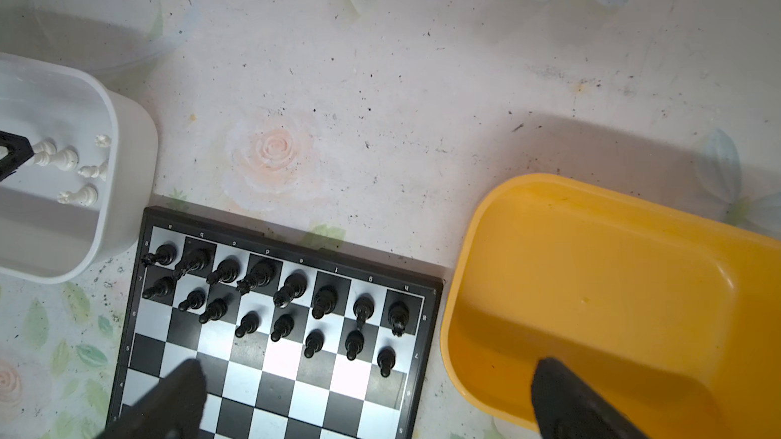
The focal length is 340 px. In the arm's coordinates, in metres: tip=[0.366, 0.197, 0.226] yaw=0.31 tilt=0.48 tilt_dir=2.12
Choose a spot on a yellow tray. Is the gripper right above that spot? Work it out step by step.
Yellow tray: at (690, 314)
Going straight down, the gripper lands at: (394, 243)
Error right in the picture ~ 0.247 m
Error up in the picture ~ -0.051 m
Picture right, in the arm's axes = (cos(yaw), sin(yaw)) = (cos(0.31), sin(0.31)) = (0.952, 0.305)
Picture up, in the arm's axes = (-sin(yaw), cos(yaw)) = (-0.305, 0.952)
Move = error right * picture right + error up * picture up = 0.247 * (0.952, 0.305) + (-0.051) * (-0.305, 0.952) = (0.251, 0.027) m
New position = tip + move = (0.366, 0.197) + (0.251, 0.027) = (0.617, 0.224) m
Distance to move = sqrt(0.251**2 + 0.027**2) = 0.252 m
Lined up (within 0.02 m)? 0.252 >= 0.02, so no
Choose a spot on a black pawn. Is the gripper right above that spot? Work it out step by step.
Black pawn: at (316, 339)
Going straight down, the gripper lands at: (394, 243)
Error right in the picture ~ -0.067 m
Error up in the picture ~ -0.075 m
Picture right, in the arm's axes = (cos(yaw), sin(yaw)) = (cos(0.31), sin(0.31)) = (0.952, 0.305)
Picture up, in the arm's axes = (-sin(yaw), cos(yaw)) = (-0.305, 0.952)
Move = error right * picture right + error up * picture up = -0.067 * (0.952, 0.305) + (-0.075) * (-0.305, 0.952) = (-0.041, -0.092) m
New position = tip + move = (0.366, 0.197) + (-0.041, -0.092) = (0.325, 0.105) m
Distance to move = sqrt((-0.041)**2 + (-0.092)**2) = 0.101 m
Lined up (within 0.02 m)? 0.101 >= 0.02, so no
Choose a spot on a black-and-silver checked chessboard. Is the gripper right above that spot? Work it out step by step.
Black-and-silver checked chessboard: at (293, 410)
Going straight down, the gripper lands at: (394, 243)
Error right in the picture ~ -0.089 m
Error up in the picture ~ -0.138 m
Picture right, in the arm's axes = (cos(yaw), sin(yaw)) = (cos(0.31), sin(0.31)) = (0.952, 0.305)
Picture up, in the arm's axes = (-sin(yaw), cos(yaw)) = (-0.305, 0.952)
Move = error right * picture right + error up * picture up = -0.089 * (0.952, 0.305) + (-0.138) * (-0.305, 0.952) = (-0.043, -0.159) m
New position = tip + move = (0.366, 0.197) + (-0.043, -0.159) = (0.323, 0.038) m
Distance to move = sqrt((-0.043)**2 + (-0.159)**2) = 0.165 m
Lined up (within 0.02 m)? 0.165 >= 0.02, so no
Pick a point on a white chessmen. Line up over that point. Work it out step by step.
White chessmen: at (85, 195)
Going straight down, the gripper lands at: (394, 243)
Error right in the picture ~ -0.297 m
Error up in the picture ~ 0.040 m
Picture right, in the arm's axes = (cos(yaw), sin(yaw)) = (cos(0.31), sin(0.31)) = (0.952, 0.305)
Picture up, in the arm's axes = (-sin(yaw), cos(yaw)) = (-0.305, 0.952)
Move = error right * picture right + error up * picture up = -0.297 * (0.952, 0.305) + 0.040 * (-0.305, 0.952) = (-0.295, -0.053) m
New position = tip + move = (0.366, 0.197) + (-0.295, -0.053) = (0.071, 0.144) m
Distance to move = sqrt((-0.295)**2 + (-0.053)**2) = 0.300 m
Lined up before the move (within 0.02 m)? 0.300 >= 0.02, so no
